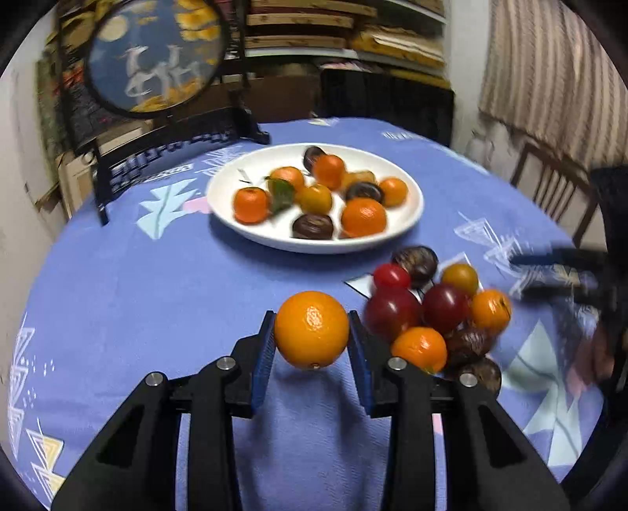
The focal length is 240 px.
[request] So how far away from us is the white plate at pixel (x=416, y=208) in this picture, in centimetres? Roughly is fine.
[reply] 24 cm
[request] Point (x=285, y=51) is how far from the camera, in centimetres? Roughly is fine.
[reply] 89 cm
